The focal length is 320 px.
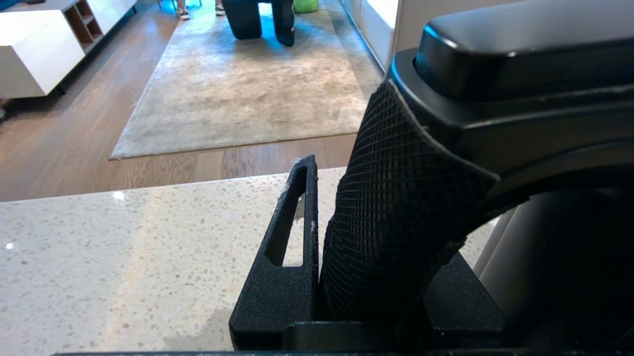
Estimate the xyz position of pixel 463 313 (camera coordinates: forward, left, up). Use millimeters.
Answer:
(71, -33, -30)

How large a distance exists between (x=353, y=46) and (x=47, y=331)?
2683 mm

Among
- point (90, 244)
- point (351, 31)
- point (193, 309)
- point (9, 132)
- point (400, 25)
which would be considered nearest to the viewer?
point (193, 309)

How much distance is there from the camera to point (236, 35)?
2726 millimetres

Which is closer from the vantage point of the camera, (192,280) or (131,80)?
(192,280)

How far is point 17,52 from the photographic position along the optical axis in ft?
5.805

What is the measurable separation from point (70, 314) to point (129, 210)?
8.8 centimetres

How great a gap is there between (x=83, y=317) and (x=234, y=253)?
10.4 cm

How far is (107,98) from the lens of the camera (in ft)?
7.004

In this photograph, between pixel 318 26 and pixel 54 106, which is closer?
pixel 54 106

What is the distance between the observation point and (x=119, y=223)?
0.854 feet

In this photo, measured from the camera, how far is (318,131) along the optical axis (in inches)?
69.52

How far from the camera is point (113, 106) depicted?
2059 millimetres

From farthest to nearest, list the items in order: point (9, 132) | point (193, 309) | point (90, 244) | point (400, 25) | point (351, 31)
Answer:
point (351, 31) > point (9, 132) > point (400, 25) > point (90, 244) > point (193, 309)

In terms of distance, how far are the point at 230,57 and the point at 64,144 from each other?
1.294m

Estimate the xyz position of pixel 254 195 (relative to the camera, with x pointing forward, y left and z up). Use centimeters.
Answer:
(27.6, 5.5, -1.2)

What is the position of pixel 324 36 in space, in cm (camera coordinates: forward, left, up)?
(274.0, -5.1, 125.6)

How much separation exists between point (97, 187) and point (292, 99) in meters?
1.168

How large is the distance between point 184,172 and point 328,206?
1460 mm

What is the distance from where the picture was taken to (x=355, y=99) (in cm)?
198.2

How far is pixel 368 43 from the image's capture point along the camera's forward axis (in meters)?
2.252

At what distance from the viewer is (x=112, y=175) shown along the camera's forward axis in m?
1.579

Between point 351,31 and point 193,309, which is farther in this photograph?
point 351,31
